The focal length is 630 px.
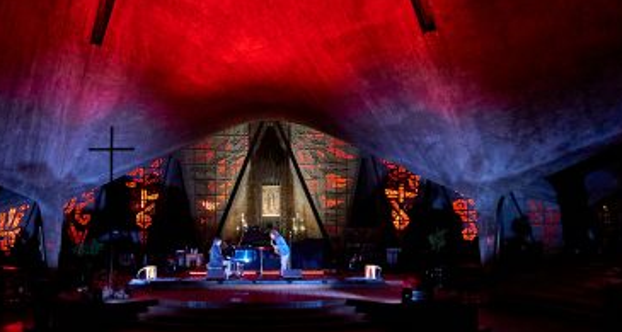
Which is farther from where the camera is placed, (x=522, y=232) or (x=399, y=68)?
(x=522, y=232)

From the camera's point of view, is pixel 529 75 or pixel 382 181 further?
pixel 382 181

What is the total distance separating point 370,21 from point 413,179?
12.0 meters

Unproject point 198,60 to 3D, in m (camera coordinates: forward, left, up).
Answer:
(17.55, 3.15, 2.94)

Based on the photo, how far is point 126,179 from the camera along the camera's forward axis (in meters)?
25.3

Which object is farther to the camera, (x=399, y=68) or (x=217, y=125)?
(x=217, y=125)

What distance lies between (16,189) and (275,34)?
840 cm

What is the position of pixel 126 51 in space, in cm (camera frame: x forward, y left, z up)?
(1611, 477, 295)

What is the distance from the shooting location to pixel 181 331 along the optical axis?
9.39 meters

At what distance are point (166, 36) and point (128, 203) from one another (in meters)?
10.8

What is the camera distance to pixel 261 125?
1078 inches

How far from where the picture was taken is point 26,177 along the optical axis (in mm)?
17103

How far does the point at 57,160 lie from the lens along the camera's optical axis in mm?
17666

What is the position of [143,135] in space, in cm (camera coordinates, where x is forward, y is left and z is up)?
(1992, 538, 99)

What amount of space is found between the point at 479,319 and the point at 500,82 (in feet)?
18.6

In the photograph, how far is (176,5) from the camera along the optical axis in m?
15.5

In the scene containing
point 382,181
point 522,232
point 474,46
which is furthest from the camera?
point 382,181

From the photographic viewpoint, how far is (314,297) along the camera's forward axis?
1184cm

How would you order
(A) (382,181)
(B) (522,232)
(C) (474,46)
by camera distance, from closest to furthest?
(C) (474,46) → (B) (522,232) → (A) (382,181)

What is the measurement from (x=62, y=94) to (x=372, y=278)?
9.18m

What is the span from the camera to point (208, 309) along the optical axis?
10124 millimetres

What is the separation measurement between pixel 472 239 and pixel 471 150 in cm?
823

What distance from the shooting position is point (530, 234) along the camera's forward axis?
20.6 meters
